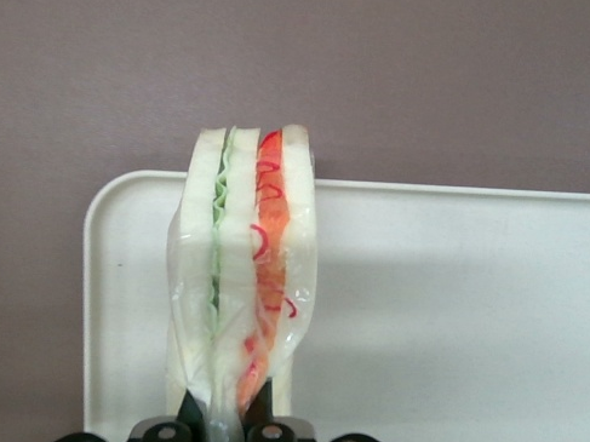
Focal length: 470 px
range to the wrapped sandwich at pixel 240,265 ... 15 cm.
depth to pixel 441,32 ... 27 cm.
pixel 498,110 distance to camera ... 27 cm.
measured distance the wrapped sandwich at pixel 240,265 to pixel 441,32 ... 19 cm.
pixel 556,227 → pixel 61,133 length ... 28 cm.
